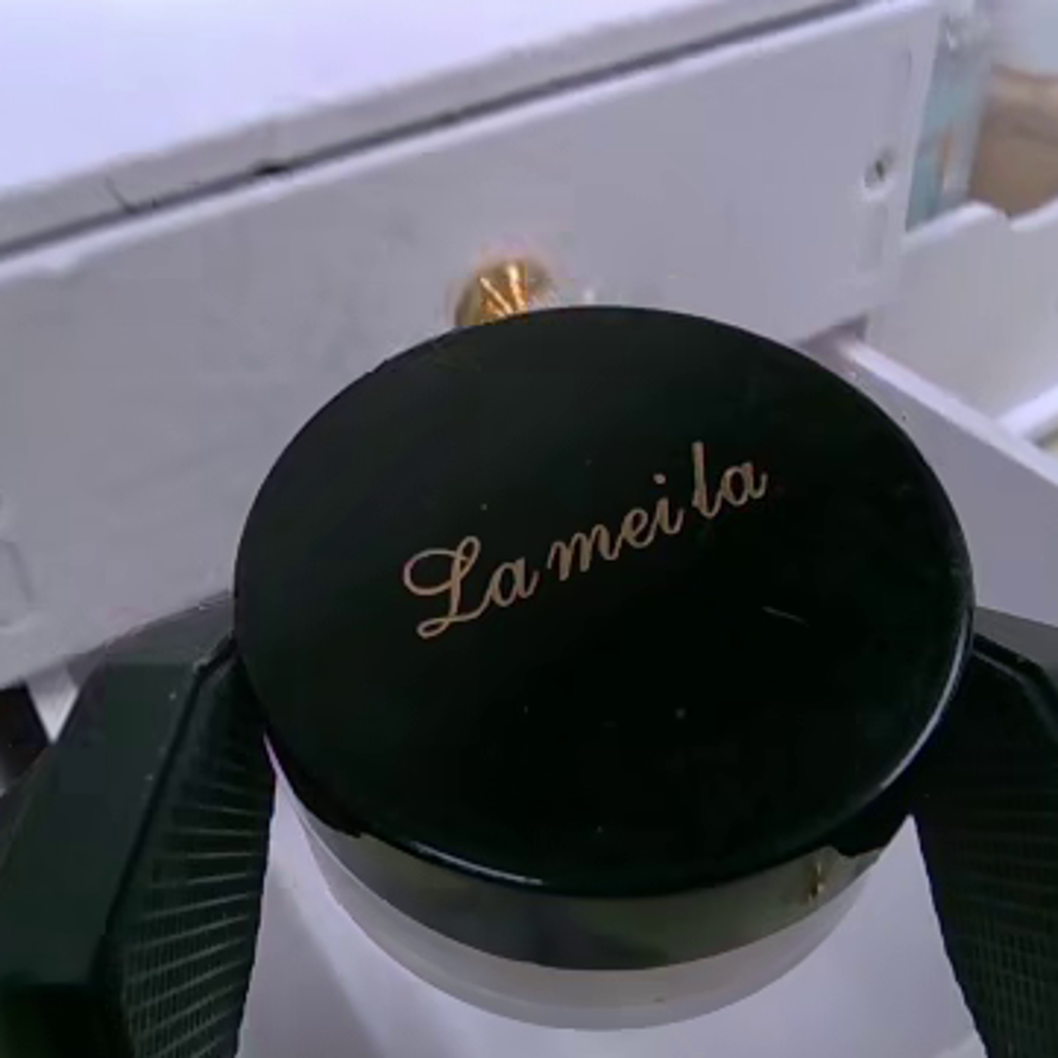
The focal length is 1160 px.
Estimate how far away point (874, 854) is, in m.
0.077
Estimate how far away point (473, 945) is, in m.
0.079
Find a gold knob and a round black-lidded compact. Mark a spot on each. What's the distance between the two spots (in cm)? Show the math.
Gold knob: pixel (517, 285), depth ≈ 14.4 cm
Round black-lidded compact: pixel (602, 587), depth ≈ 8.2 cm
Difference across the image ≈ 3.3 cm
Depth difference = 14.4 - 8.2 = 6.2 cm
Distance = sqrt(difference across the image^2 + depth difference^2) = sqrt(3.3^2 + 6.2^2) = 7.0 cm
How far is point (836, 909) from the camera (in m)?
0.081
